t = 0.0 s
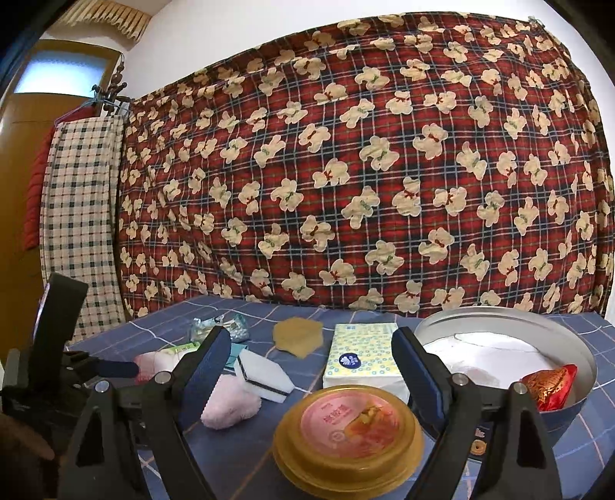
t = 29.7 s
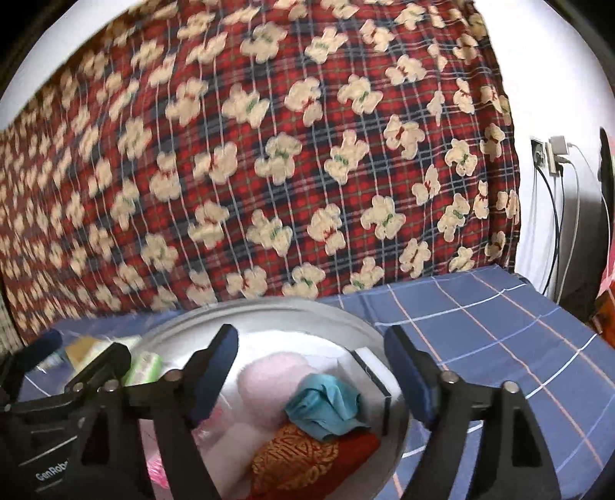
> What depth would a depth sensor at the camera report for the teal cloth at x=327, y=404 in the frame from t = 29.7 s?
~14.7 centimetres
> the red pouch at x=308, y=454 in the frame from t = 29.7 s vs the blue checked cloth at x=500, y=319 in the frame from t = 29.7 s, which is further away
The blue checked cloth
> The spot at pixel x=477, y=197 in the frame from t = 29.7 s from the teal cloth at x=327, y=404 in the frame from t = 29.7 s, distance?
~44.6 centimetres
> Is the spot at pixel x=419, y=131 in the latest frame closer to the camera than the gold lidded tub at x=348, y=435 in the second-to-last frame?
Nope
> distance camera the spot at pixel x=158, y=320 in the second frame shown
~37.1 centimetres
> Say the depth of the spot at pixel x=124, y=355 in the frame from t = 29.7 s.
~9.8 centimetres
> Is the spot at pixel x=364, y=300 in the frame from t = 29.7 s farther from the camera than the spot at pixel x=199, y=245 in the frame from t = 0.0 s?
Nope
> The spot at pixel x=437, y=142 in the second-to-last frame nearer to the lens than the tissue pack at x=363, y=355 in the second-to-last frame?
Nope
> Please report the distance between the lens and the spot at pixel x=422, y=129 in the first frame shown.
~36.8 centimetres
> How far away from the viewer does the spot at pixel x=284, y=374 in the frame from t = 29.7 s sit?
~19.1 centimetres
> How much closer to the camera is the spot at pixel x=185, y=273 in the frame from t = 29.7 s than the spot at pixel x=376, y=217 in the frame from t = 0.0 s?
6.9 centimetres
